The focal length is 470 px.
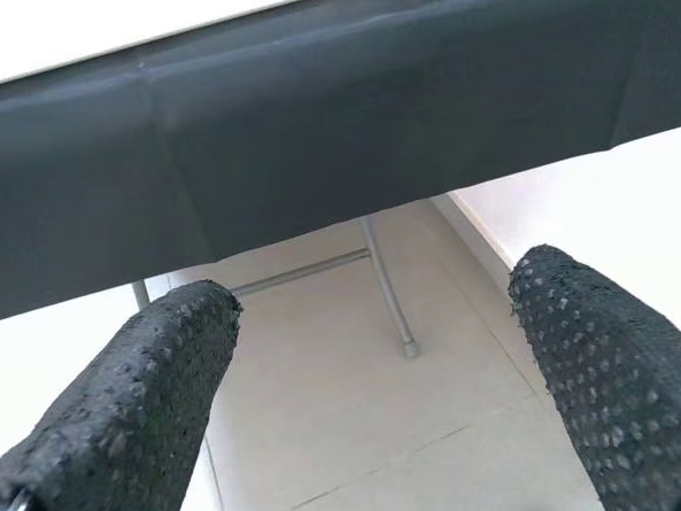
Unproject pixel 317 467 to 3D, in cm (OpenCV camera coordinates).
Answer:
(-4.0, 38.6, 83.7)

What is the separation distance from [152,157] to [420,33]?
0.177 m

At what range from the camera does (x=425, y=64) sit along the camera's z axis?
0.279 meters

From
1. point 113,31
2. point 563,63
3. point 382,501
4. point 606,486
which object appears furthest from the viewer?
point 382,501

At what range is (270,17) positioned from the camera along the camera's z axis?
0.848 ft

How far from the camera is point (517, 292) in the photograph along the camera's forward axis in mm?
98

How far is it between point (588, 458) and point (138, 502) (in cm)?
7.0

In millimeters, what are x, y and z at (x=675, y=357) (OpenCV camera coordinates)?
(47, 14, 63)

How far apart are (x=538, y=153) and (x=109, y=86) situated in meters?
0.302

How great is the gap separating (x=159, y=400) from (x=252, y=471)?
0.871m

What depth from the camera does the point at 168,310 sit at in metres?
0.079

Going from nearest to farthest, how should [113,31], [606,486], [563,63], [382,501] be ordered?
[606,486] < [113,31] < [563,63] < [382,501]

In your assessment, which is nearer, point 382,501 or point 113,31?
point 113,31

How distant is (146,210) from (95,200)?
3.1 centimetres

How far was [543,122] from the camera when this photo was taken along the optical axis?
0.334m

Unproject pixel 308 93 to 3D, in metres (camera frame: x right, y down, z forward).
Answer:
(-0.019, -0.097, 0.274)

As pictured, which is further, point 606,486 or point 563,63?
point 563,63

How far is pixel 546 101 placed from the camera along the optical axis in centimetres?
32.1

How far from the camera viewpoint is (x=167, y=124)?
267mm

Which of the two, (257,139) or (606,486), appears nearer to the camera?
(606,486)

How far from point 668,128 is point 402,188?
0.227 m

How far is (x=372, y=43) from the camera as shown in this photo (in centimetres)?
26.3

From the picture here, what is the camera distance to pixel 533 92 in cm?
31.2
